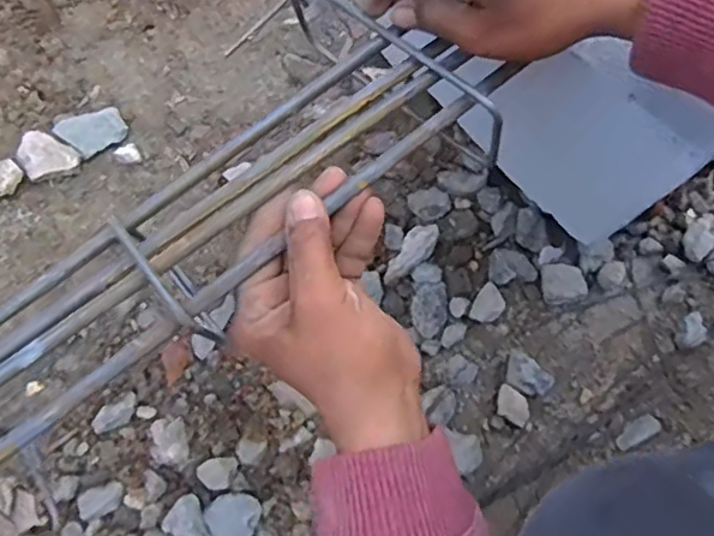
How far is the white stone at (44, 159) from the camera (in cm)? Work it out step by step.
Edges: (15, 157), (80, 157)
Real size ≈ 5.3 cm
Size in pixels = 80 - 15 = 65 px
Focal length ≈ 680 px
Distance = focal length * real size / size in pixels = 680 * 5.3 / 65 = 55.4 cm
